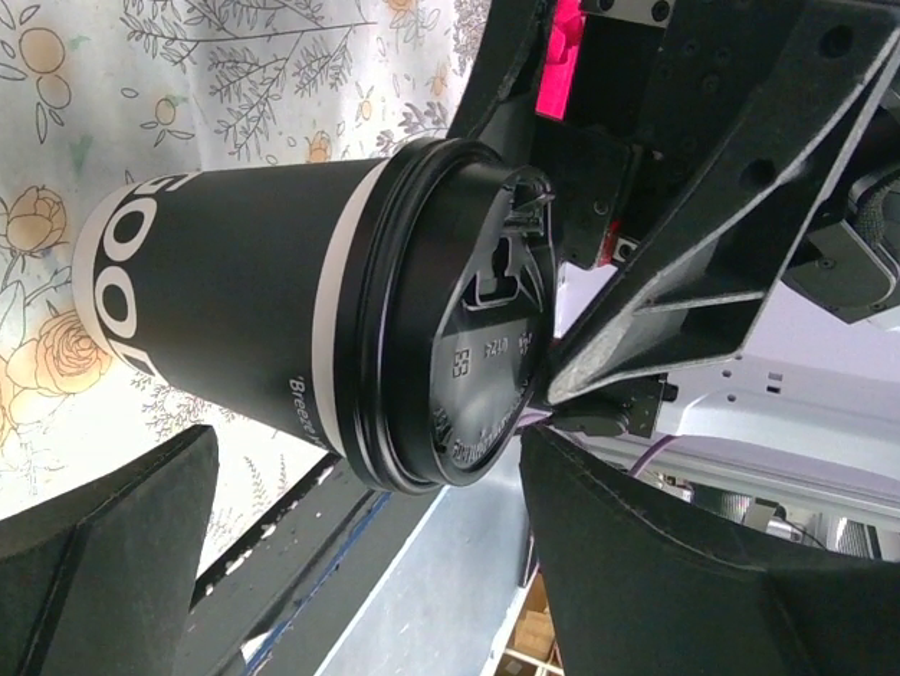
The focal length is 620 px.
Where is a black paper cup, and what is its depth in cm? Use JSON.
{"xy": [328, 291], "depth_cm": 12.4}
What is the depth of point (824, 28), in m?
0.144
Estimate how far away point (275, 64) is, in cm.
24.2
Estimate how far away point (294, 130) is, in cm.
26.0
